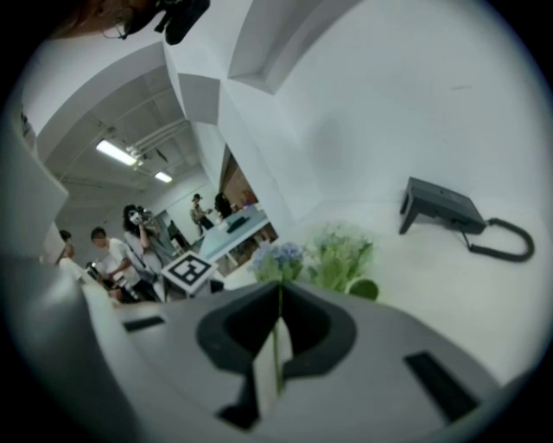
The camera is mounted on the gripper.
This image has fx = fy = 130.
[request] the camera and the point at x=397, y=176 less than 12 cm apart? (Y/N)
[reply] N.
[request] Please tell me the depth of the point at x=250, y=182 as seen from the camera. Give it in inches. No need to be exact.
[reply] 32
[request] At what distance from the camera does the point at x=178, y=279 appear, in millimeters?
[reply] 140
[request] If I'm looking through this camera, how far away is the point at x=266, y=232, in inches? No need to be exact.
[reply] 89
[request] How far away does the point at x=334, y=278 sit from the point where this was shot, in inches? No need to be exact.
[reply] 8
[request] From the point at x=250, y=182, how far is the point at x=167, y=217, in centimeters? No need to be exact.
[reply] 566
